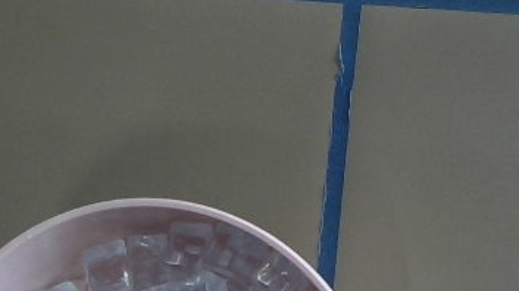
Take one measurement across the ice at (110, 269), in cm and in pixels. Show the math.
Actual span ≈ 2.0 cm
Endpoints: (86, 273), (126, 267)
Span in pixels = √((126 - 86)² + (273 - 267)²) = 40 px
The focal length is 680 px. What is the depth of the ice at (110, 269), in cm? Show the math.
Distance = focal length × actual span / span in pixels = 680 × 2.0 / 40 = 34.0 cm
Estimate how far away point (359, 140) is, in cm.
37.4
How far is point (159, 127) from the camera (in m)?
0.387
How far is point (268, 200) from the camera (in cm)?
37.6
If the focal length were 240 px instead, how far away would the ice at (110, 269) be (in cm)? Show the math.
Distance = focal length × actual span / span in pixels = 240 × 2.0 / 40 = 12.0 cm
